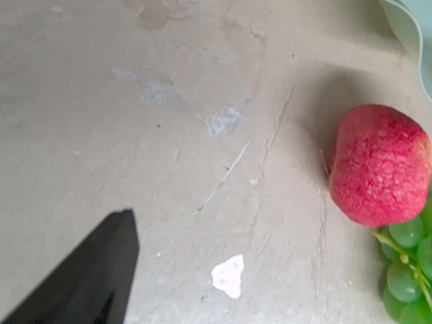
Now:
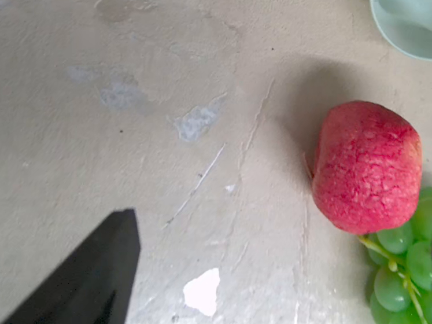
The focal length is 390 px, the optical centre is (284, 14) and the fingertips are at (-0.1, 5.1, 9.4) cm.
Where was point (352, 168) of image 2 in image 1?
[366, 163]
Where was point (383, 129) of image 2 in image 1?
[394, 128]
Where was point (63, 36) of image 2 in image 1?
[110, 41]
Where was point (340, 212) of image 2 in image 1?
[355, 204]
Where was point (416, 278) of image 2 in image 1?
[426, 270]
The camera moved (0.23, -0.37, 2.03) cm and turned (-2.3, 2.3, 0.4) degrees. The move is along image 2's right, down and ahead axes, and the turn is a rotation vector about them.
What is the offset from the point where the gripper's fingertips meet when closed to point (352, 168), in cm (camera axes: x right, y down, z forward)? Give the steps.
Match in image 1: (366, 163)
Lens distortion: small
Without the rotation = (366, 163) rotated by (2.3, -2.3, -0.4) degrees = (350, 144)
Parallax in y = 144 − 168 = -24 px
Pixels from centre = 144 − 14 = 130 px
Depth = (focal length × move down − pixels from centre × move ahead) ÷ parallax = (390 × (-0.37) − 130 × 2.03) ÷ (-24) = (-144.3 − 263.9) ÷ (-24) = -408.2 ÷ (-24) = 17.0 cm
Right of the camera ≈ 3.0 cm
Down from the camera ≈ 6.3 cm
Offset = (right, down, depth) − fingertips = (3.0, 6.3, 17.0) − (-0.1, 5.1, 9.4) = (3.1, 1.2, 7.6) cm
If I closed now, would that point be between the fingertips? no
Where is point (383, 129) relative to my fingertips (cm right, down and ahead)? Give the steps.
Match in image 1: (394, 128)
Lens distortion: small
Without the rotation = (394, 128) rotated by (2.3, -2.3, -0.4) degrees = (377, 109)
Parallax in y = 109 − 129 = -20 px
Pixels from centre = 109 − 14 = 95 px
Depth = (focal length × move down − pixels from centre × move ahead) ÷ parallax = (390 × (-0.37) − 95 × 2.03) ÷ (-20) = (-144.3 − 192.85) ÷ (-20) = -337.15 ÷ (-20) = 16.9 cm
Right of the camera ≈ 4.3 cm
Down from the camera ≈ 4.7 cm
Offset = (right, down, depth) − fingertips = (4.3, 4.7, 16.9) − (-0.1, 5.1, 9.4) = (4.4, -0.4, 7.5) cm
If I closed now, would that point be between the fingertips? no
